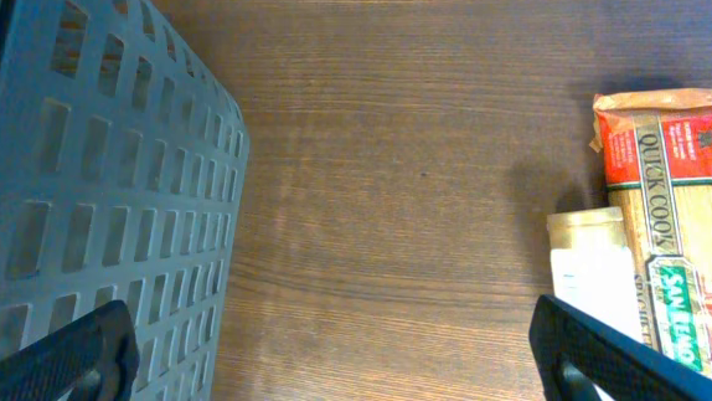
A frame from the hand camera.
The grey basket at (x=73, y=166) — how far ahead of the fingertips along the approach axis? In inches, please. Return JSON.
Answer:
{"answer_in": 2.8}
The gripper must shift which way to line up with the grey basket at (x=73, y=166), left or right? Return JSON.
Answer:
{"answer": "left"}
